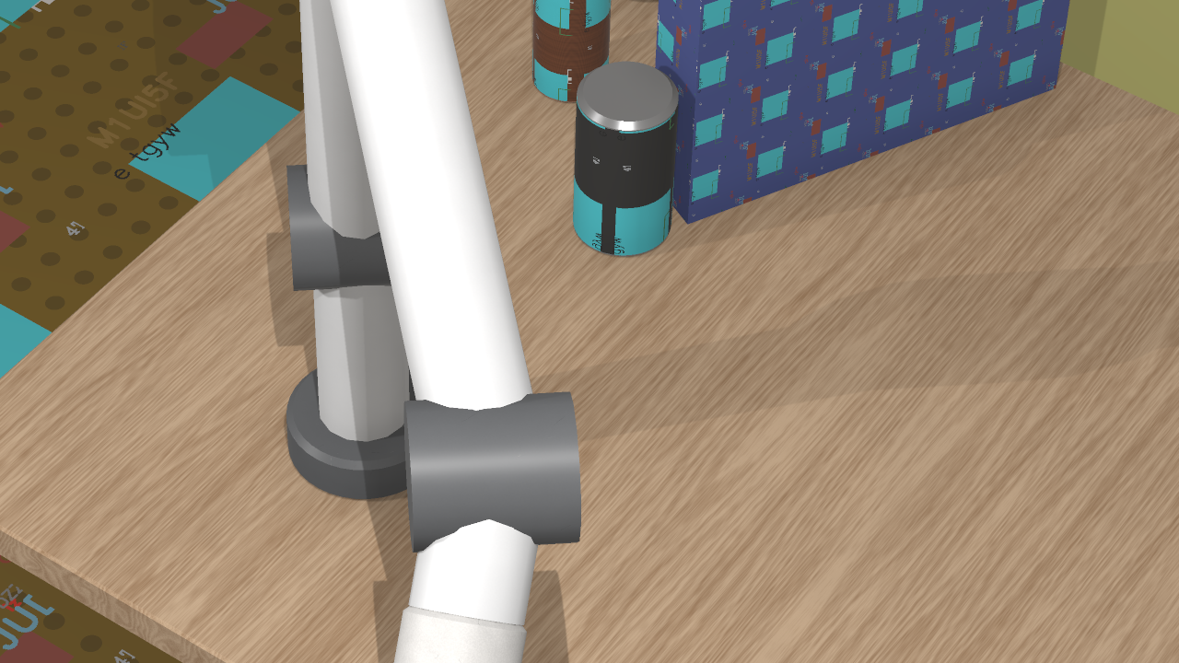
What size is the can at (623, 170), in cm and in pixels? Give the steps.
Real size ≈ 13.2 cm
Endpoints: (619, 255), (629, 61)
Size in pixels = √((629 - 619)² + (255 - 61)²) = 194 px
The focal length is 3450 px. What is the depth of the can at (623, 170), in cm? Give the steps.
Depth = focal length × real size / size in pixels = 3450 × 13.2 / 194 = 234.7 cm
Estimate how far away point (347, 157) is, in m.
1.941
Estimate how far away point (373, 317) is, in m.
2.055
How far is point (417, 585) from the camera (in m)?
1.653
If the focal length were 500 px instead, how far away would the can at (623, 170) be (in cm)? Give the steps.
Depth = focal length × real size / size in pixels = 500 × 13.2 / 194 = 34.0 cm
